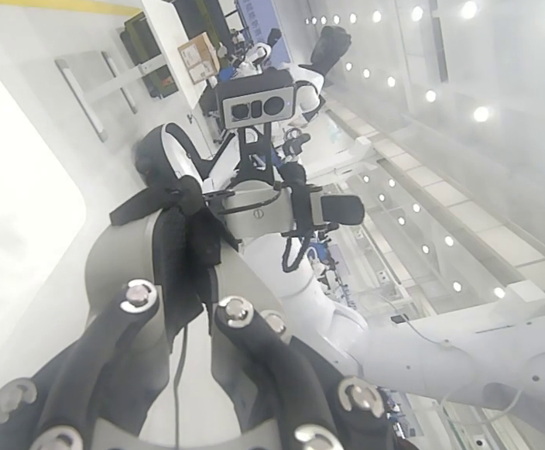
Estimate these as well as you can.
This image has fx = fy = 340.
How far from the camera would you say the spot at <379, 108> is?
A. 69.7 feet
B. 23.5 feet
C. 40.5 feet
B.

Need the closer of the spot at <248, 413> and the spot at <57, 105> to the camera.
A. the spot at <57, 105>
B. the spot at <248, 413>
B.

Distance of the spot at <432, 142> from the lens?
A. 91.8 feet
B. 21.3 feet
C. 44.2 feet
B.

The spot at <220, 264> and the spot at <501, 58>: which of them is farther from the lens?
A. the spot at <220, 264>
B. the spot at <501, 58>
B.

